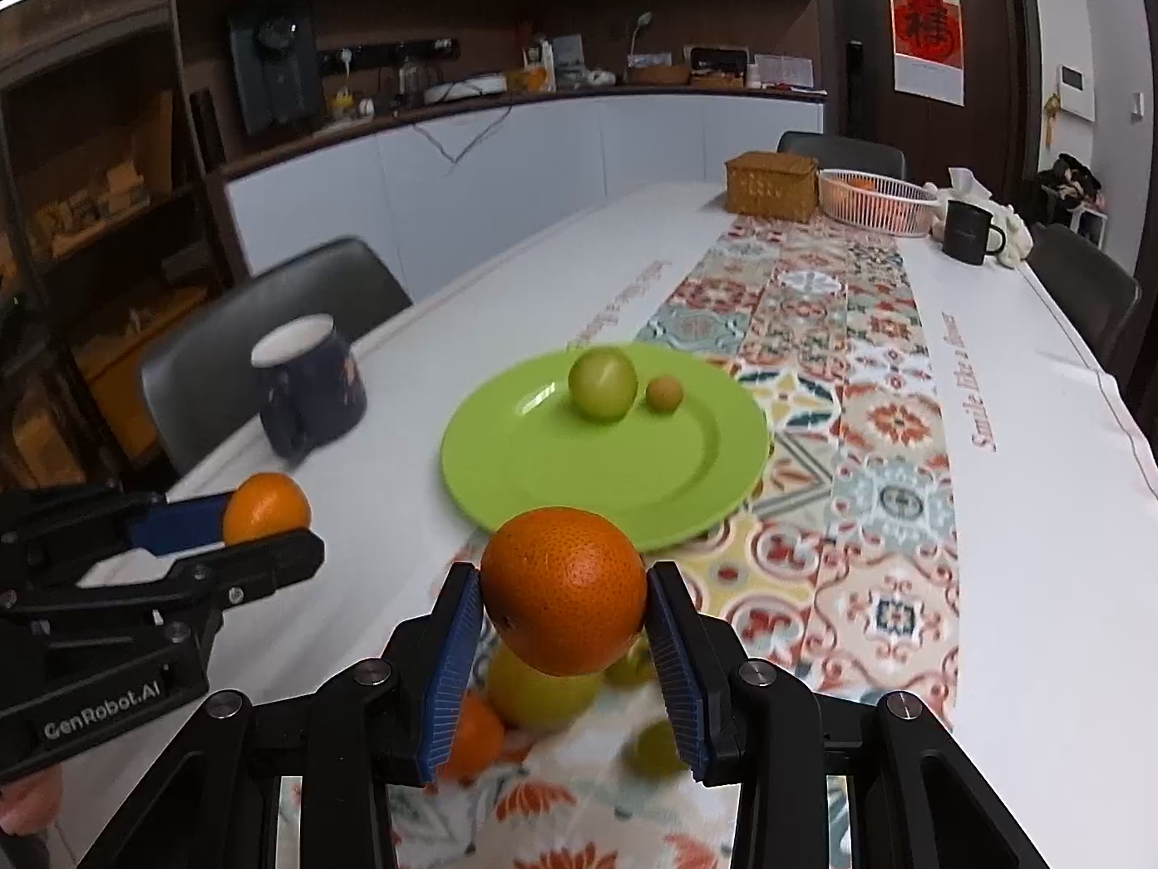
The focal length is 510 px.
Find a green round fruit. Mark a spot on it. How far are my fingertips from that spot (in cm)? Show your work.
Where the fingertips would meet: pixel (567, 579), depth ~ 12.9 cm
Green round fruit: pixel (603, 381), depth ~ 35.1 cm
Forward = object depth - fingertip depth = 35.1 - 12.9 = 22.2 cm
Right of the fingertips ~ 2.7 cm
Down from the fingertips ~ -7.5 cm
Distance = sqrt(forward**2 + right**2 + down**2) = sqrt(22.2**2 + 2.7**2 + (-7.5)**2) = 23.6 cm
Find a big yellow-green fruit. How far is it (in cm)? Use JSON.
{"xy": [539, 703], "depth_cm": 18.4}
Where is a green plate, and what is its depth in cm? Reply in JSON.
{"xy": [663, 475], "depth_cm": 32.1}
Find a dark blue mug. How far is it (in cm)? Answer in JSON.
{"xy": [312, 392], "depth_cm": 36.7}
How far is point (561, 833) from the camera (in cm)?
16.5
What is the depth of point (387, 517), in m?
0.324
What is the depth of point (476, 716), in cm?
18.2
